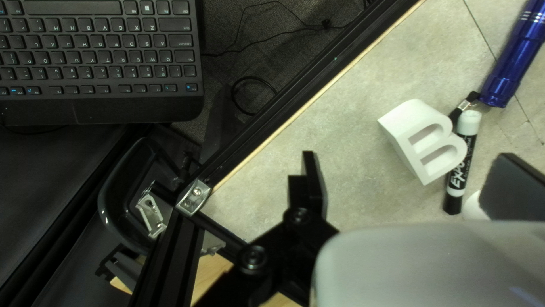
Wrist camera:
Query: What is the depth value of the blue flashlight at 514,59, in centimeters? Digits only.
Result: 25.4
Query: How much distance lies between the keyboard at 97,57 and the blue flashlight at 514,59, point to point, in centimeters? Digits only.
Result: 48.2
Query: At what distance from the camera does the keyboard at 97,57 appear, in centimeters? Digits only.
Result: 42.5
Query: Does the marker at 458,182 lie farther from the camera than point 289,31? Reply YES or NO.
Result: NO
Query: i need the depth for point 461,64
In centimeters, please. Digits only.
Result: 26.9
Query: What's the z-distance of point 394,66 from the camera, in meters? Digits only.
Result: 0.264
